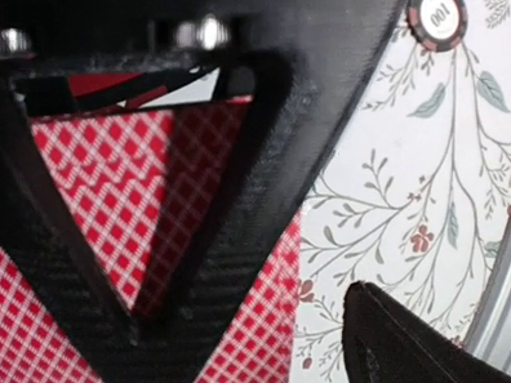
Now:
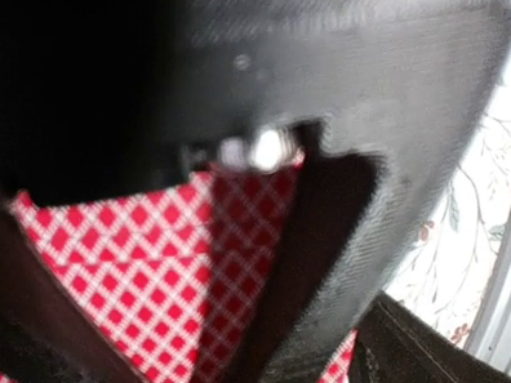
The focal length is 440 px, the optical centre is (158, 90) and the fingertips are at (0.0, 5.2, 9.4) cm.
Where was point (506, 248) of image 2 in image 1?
[500, 264]
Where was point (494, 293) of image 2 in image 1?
[488, 307]
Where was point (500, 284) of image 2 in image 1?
[493, 299]
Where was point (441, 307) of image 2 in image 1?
[436, 317]
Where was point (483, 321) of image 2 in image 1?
[475, 335]
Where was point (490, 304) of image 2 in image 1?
[483, 319]
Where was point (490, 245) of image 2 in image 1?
[485, 261]
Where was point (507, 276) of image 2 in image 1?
[501, 292]
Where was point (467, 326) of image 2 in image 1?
[460, 339]
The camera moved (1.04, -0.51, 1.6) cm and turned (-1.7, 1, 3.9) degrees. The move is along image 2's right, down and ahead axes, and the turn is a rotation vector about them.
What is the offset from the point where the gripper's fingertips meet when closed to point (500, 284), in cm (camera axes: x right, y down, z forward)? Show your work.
Match in image 1: (493, 299)
Lens distortion: large, but it has little effect on this depth
With the camera's turn undone = (493, 299) rotated by (1.7, -1, -3.9) degrees = (490, 258)
Shift in y = 258 - 284 = -26 px
Pixels from centre = 258 - 90 = 168 px
Depth = (focal length * move down - pixels from centre * move ahead) / shift = (440 * (-0.51) - 168 * 1.6) / (-26) = (-224.4 - 268.8) / (-26) = -493.2 / (-26) = 19.0 cm
Right of the camera: about 20.3 cm
Down from the camera: about 11.6 cm
Offset = (right, down, depth) - fingertips = (20.3, 11.6, 19.0) - (0.0, 5.2, 9.4) = (20.3, 6.4, 9.6) cm
Between the fingers? no
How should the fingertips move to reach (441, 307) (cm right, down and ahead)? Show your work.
Match in image 1: (436, 317)
Lens distortion: large, but it has little effect on this depth
With the camera's turn undone = (436, 317) rotated by (1.7, -1, -3.9) degrees = (436, 280)
Shift in y = 280 - 307 = -27 px
Pixels from centre = 280 - 90 = 190 px
Depth = (focal length * move down - pixels from centre * move ahead) / shift = (440 * (-0.51) - 190 * 1.6) / (-27) = (-224.4 - 304) / (-27) = -528.4 / (-27) = 19.6 cm
Right of the camera: about 16.3 cm
Down from the camera: about 12.5 cm
Offset = (right, down, depth) - fingertips = (16.3, 12.5, 19.6) - (0.0, 5.2, 9.4) = (16.3, 7.3, 10.2) cm
Between the fingers? no
